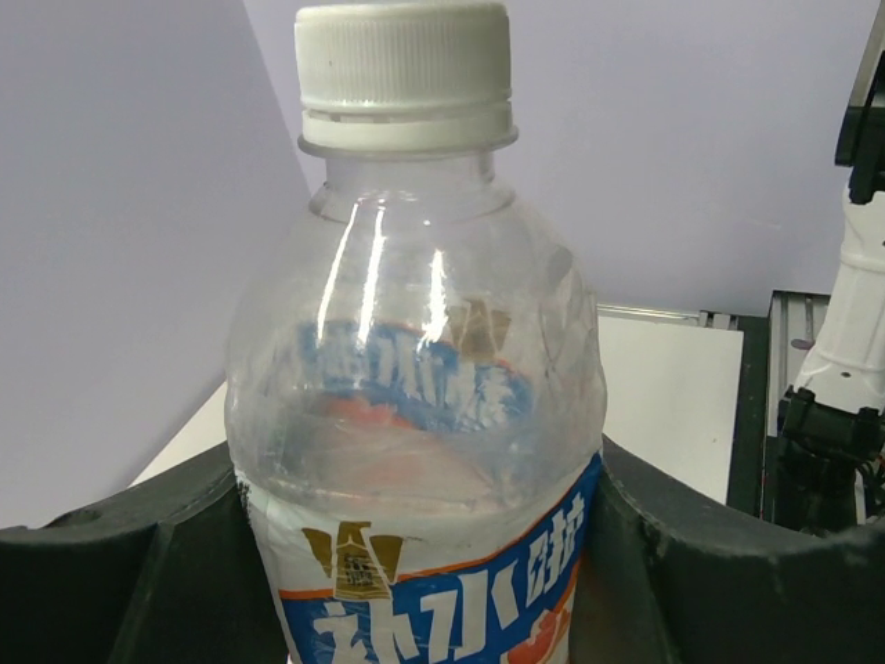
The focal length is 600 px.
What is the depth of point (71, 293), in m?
0.679
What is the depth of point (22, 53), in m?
0.598
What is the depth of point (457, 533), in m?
0.080
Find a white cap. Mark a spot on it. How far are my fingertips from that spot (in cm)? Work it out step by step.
Where the fingertips would meet: at (432, 407), depth ~ 14.9 cm
White cap: at (401, 62), depth ~ 7.2 cm
Forward = object depth - fingertip depth = 7.2 - 14.9 = -7.7 cm
Right of the fingertips ~ -0.1 cm
Down from the fingertips ~ -5.0 cm
Straight-line distance = sqrt(forward**2 + right**2 + down**2) = sqrt((-7.7)**2 + (-0.1)**2 + (-5.0)**2) = 9.2 cm
